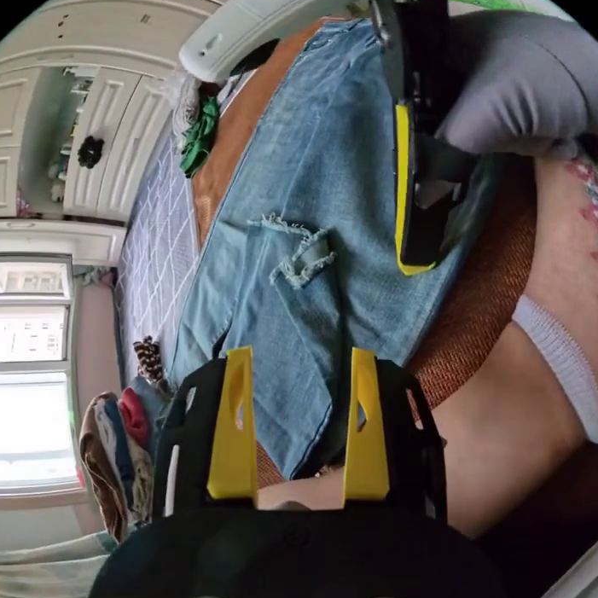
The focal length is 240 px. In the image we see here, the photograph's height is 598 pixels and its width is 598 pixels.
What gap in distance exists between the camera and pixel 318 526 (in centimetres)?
3.8

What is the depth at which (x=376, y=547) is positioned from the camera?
1.27 inches

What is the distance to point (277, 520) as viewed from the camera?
39 mm

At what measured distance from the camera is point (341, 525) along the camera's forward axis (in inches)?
1.49
